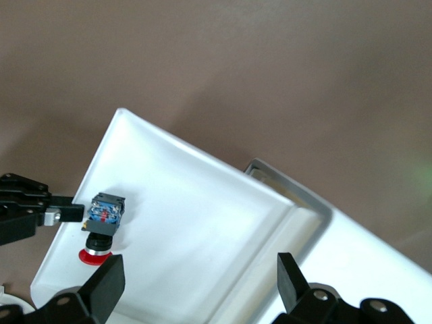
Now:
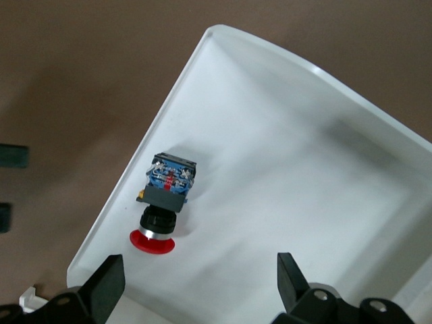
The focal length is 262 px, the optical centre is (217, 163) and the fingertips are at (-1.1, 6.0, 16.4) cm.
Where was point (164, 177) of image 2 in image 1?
[100, 213]
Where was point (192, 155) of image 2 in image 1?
[122, 193]
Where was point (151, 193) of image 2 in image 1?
[91, 224]
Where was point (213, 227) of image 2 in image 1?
[143, 241]
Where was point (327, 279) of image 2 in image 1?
[222, 266]
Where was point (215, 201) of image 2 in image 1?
[143, 222]
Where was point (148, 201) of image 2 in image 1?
[90, 230]
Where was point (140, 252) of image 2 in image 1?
[87, 265]
